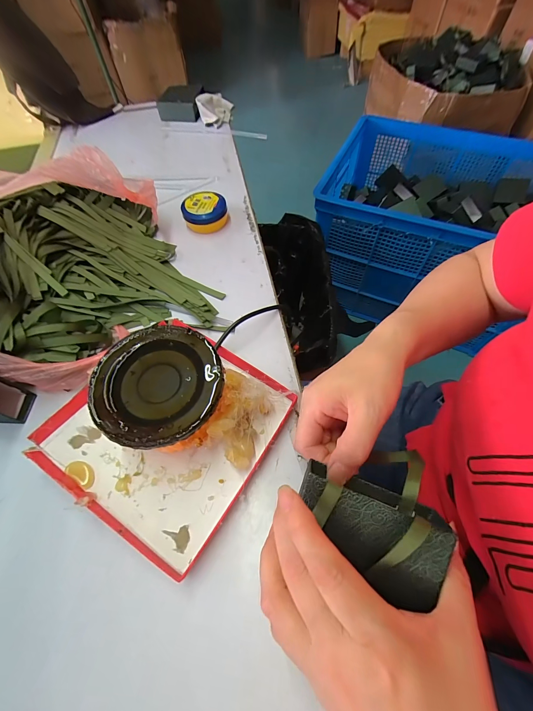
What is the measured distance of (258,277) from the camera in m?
0.428

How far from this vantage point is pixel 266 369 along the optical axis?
35.6 cm

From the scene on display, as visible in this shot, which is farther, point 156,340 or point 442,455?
point 442,455

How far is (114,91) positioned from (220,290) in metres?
2.563

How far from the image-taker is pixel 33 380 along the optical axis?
12.53 inches

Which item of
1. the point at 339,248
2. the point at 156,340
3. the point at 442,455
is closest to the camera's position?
the point at 156,340

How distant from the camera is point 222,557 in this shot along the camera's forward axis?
0.258m

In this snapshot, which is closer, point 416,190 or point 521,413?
point 521,413

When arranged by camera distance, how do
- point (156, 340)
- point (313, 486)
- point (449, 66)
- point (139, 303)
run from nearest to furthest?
1. point (313, 486)
2. point (156, 340)
3. point (139, 303)
4. point (449, 66)

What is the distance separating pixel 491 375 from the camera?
224 millimetres

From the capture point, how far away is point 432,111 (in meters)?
1.251

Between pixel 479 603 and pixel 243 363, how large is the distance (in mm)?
332

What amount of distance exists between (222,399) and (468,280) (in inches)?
10.94

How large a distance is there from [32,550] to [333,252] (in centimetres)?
106.8

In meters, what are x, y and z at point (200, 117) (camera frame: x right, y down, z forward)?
(-0.151, -0.542, 0.659)

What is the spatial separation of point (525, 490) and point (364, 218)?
87.5 centimetres

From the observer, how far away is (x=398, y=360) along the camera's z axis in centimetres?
23.4

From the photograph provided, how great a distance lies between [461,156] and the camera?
43.17 inches

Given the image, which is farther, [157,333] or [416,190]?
[416,190]

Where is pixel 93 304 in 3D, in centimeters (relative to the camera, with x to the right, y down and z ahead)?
(-23.7, -7.0, 39.6)

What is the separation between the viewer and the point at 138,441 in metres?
0.233

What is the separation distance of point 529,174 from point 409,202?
41.6cm

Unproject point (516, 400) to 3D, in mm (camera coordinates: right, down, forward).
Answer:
(173, 31, 199)
